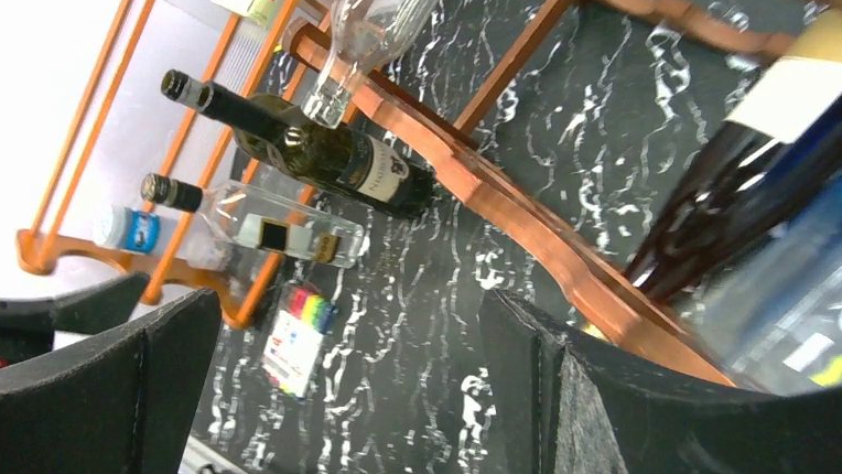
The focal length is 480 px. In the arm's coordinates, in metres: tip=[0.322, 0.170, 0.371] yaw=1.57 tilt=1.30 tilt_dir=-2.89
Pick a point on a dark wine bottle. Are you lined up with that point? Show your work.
Dark wine bottle: at (337, 160)
Going straight down, the gripper lands at: (642, 360)
Gap right in the picture ≈ -0.200 m
Gap up in the picture ≈ 0.195 m
Picture right, in the arm's axes = (cos(yaw), sin(yaw)) = (cos(1.57), sin(1.57)) = (0.001, 1.000)
Picture up, in the arm's axes = (-sin(yaw), cos(yaw)) = (-1.000, 0.001)
Move = gap right × picture right + gap up × picture up = -0.200 × (0.001, 1.000) + 0.195 × (-1.000, 0.001) = (-0.195, -0.200) m
Target = tip + move = (0.322, 0.170) + (-0.195, -0.200) = (0.127, -0.030) m
Distance to move = √((-0.195)² + (-0.200)²) = 0.279 m
Lined up (within 0.02 m)? 0.279 ≥ 0.02, so no
